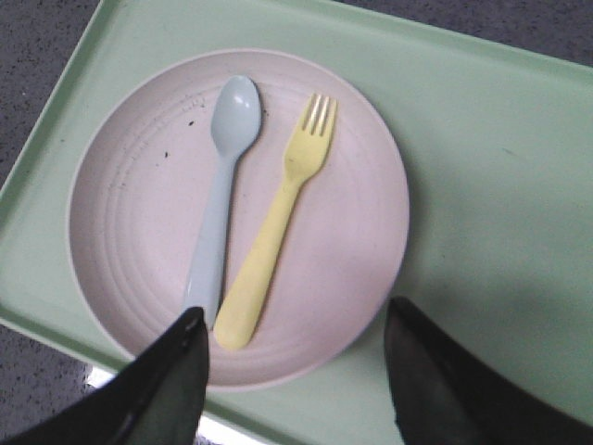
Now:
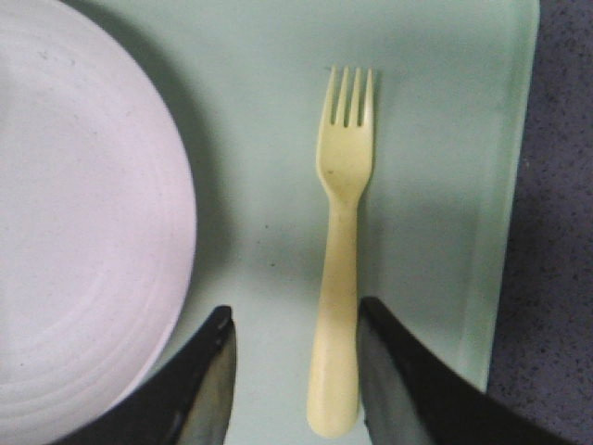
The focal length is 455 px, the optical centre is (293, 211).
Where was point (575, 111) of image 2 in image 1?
out of view
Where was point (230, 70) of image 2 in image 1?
[434, 136]
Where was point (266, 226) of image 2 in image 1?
[443, 252]
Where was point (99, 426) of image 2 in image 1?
on the gripper
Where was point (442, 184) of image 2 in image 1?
[591, 248]
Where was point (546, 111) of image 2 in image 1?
out of view
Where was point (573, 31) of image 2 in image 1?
out of view
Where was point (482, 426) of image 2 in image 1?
on the gripper
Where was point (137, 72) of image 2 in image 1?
[385, 124]
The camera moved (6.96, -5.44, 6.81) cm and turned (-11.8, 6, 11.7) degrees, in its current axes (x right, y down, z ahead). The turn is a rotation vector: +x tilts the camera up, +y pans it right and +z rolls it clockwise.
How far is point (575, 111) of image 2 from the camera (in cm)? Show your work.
Match in image 1: out of view, so can't triangulate
Depth by eye ≈ 20.7 cm
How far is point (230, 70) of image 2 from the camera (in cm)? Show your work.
Match in image 1: (434, 136)
Lens distortion: small
Corrected for the turn = (434, 136) rotated by (11.8, -6, -11.7) degrees = (362, 15)
Disparity in x = 362 − 230 = 132 px
Pixels from centre = 362 − 293 = 69 px
Depth = (focal length × move right − pixels from centre × move ahead) ÷ disparity = (455 × 6.96 − 69 × 6.81) ÷ 132 = (3166.8 − 469.89) ÷ 132 = 2696.91 ÷ 132 = 20.4 cm
